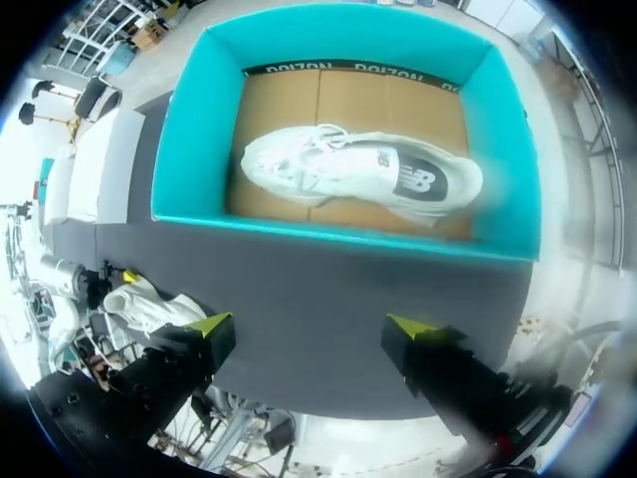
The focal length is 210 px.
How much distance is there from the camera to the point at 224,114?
0.889 ft

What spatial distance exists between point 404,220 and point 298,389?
1.190 ft

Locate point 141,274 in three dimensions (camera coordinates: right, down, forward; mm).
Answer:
(-411, 79, 381)

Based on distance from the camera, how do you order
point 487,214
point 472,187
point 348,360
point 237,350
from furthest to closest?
point 237,350 → point 348,360 → point 487,214 → point 472,187

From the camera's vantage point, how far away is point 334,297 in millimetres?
307

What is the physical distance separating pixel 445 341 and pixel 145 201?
0.538 meters

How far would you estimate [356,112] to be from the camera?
0.897ft

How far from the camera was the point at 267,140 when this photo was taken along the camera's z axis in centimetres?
24.5

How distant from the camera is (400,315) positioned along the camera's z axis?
29.3 centimetres

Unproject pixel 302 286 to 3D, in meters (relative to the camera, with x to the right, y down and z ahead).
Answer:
(-0.015, 0.068, 0.314)

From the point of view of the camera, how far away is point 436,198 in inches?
8.60

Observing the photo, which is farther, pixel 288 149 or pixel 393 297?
pixel 393 297

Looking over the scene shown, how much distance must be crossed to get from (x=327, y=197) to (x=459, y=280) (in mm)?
246

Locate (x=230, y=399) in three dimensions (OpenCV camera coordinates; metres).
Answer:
(-0.492, 0.953, 0.930)

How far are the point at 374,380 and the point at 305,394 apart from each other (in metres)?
0.140

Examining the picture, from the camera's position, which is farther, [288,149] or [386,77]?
[386,77]

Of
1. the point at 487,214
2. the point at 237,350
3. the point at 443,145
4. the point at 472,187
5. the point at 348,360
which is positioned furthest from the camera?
the point at 237,350

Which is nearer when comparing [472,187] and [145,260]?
[472,187]

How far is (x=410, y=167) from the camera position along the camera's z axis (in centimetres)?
22.7

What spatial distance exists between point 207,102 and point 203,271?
28.3 centimetres

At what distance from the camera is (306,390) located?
335mm

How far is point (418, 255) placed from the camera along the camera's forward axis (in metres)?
0.279

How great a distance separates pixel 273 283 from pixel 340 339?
0.466ft
